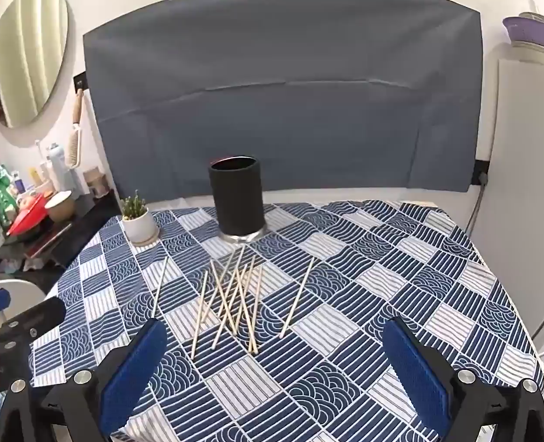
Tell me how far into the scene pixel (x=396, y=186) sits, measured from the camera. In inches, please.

Pixel (x=396, y=186) sits about 29.1 inches away.

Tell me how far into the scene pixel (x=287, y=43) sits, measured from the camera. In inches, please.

Pixel (x=287, y=43) sits about 22.1 inches away.

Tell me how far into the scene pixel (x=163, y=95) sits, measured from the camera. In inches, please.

Pixel (x=163, y=95) sits about 25.0 inches away.

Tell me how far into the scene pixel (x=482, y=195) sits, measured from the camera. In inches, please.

Pixel (x=482, y=195) sits about 27.8 inches away.

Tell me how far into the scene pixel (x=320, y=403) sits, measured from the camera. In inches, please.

Pixel (x=320, y=403) sits about 10.4 inches away.

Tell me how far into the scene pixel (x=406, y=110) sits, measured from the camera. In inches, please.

Pixel (x=406, y=110) sits about 24.4 inches away.

